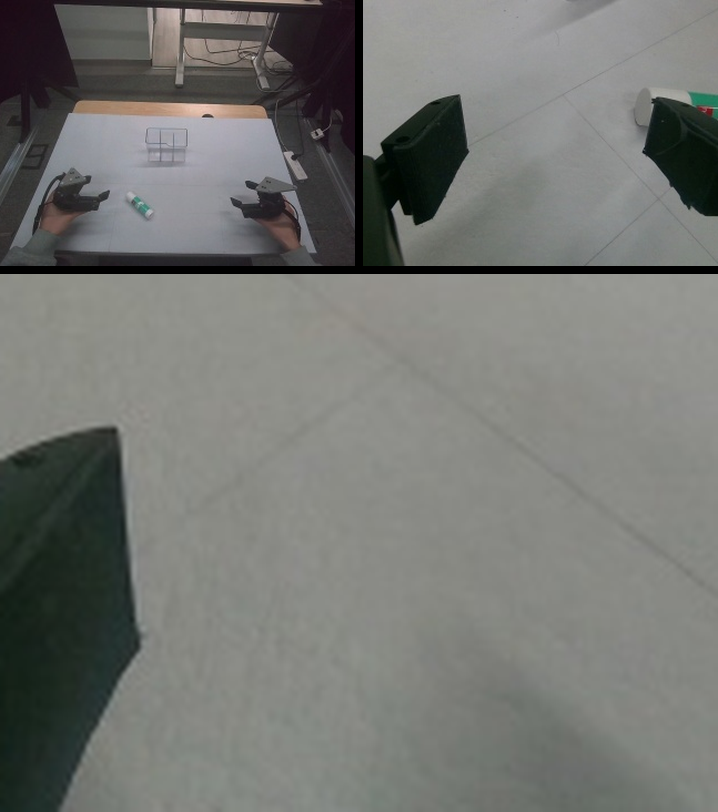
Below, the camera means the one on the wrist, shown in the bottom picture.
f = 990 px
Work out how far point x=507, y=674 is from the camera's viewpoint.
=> 5.7 inches
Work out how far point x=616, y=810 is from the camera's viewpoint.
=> 5.3 inches
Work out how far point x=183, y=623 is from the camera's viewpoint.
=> 5.9 inches
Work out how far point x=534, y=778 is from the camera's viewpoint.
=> 5.4 inches
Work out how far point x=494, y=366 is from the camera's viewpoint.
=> 6.9 inches
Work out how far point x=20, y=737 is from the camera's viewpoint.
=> 3.0 inches
